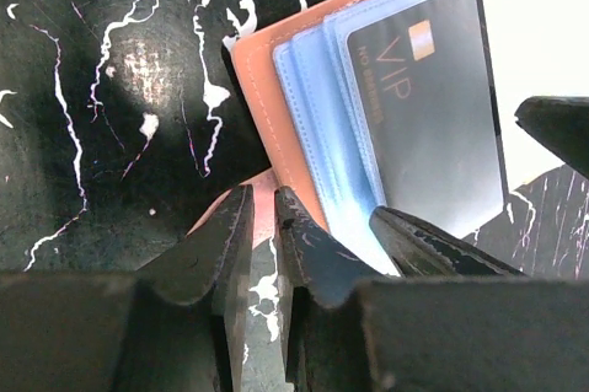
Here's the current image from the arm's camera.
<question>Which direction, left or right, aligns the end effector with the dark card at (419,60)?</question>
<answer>right</answer>
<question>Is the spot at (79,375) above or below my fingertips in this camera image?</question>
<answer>below</answer>
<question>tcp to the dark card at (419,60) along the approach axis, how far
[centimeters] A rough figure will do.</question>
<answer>approximately 4 cm</answer>
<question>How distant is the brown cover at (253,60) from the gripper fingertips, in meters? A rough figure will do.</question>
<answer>approximately 0.04 m</answer>
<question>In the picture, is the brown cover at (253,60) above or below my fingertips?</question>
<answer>above</answer>
